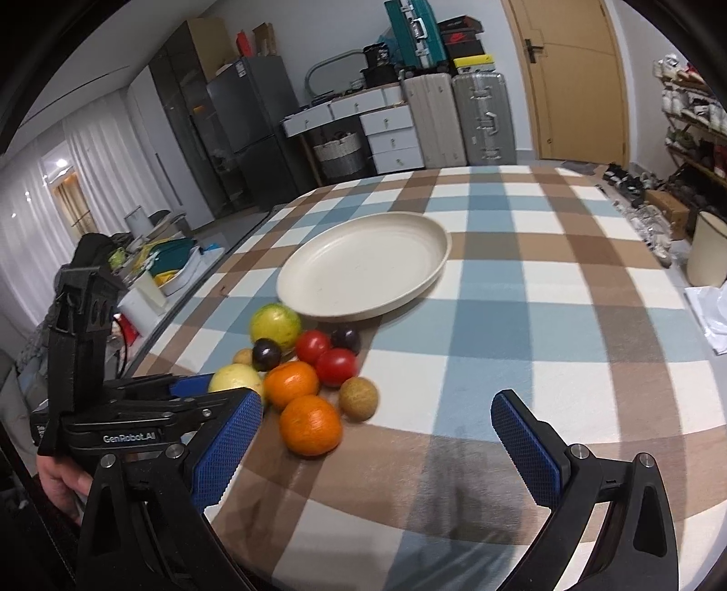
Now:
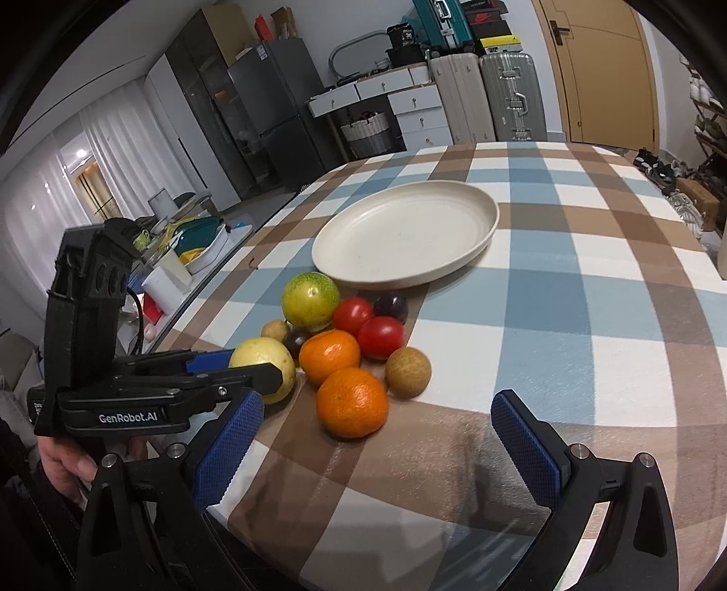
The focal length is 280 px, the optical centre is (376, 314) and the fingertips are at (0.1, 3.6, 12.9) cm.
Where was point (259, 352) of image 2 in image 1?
[234, 377]
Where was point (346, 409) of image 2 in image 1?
[303, 431]
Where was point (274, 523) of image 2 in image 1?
[247, 532]
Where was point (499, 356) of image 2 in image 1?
[442, 383]
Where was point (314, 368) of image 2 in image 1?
[276, 396]
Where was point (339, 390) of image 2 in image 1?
[297, 415]
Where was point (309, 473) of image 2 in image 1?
[276, 486]
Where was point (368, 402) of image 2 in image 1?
[322, 424]
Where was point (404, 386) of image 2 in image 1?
[354, 411]
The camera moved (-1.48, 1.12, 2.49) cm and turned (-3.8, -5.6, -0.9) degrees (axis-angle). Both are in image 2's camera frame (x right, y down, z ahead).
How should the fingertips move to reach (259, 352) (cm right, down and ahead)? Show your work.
Match in image 1: (234, 377)
Lens distortion: too large to triangulate
Depth: about 18.8 cm
Right of the camera: about -8.5 cm
Down from the camera: about 2.7 cm
Offset = (right, down, depth) - fingertips = (-8.5, 2.7, 18.8) - (0.1, 3.6, 12.9) = (-8.6, -0.9, 5.9) cm
Would the fingertips close on that exact spot? no
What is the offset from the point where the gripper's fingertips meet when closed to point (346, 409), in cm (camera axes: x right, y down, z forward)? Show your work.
Match in image 1: (303, 431)
Lens distortion: too large to triangulate
Depth: about 15.7 cm
Right of the camera: about -1.8 cm
Down from the camera: about 5.6 cm
Offset = (right, down, depth) - fingertips = (-1.8, 5.6, 15.7) - (0.1, 3.6, 12.9) = (-1.9, 2.0, 2.8) cm
Would the fingertips close on that exact spot? no
